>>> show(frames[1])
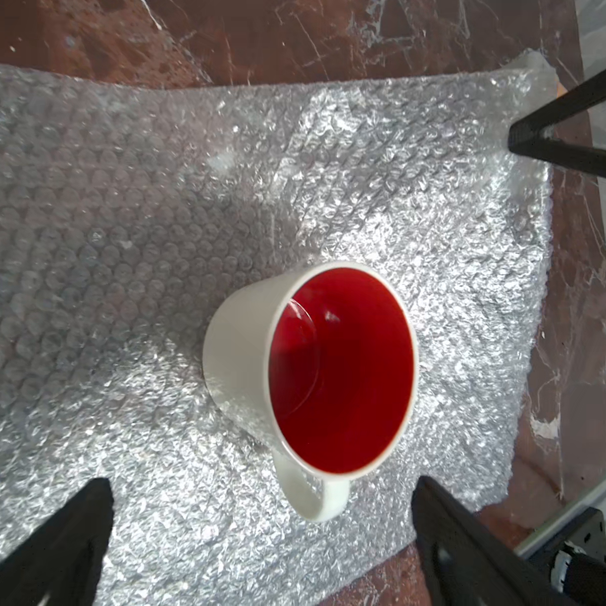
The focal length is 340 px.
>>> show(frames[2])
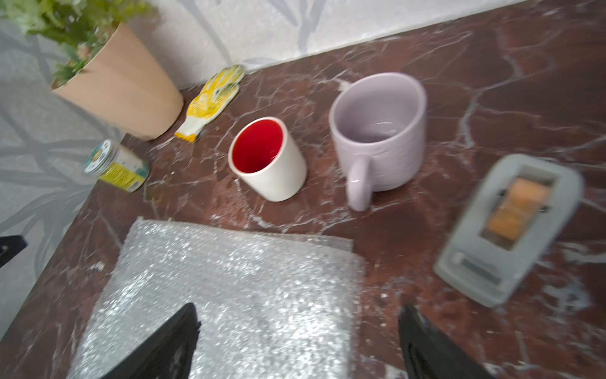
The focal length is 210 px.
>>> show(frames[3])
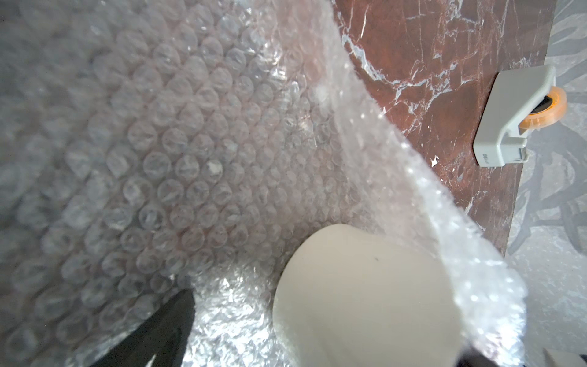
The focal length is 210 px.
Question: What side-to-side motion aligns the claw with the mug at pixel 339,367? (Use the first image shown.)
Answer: 4.7cm to the right

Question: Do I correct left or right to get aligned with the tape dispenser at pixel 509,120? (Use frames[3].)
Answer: right

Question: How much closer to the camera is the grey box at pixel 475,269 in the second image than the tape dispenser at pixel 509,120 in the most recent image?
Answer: 7.8cm

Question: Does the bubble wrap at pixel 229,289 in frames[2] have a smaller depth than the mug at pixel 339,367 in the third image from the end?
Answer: nope

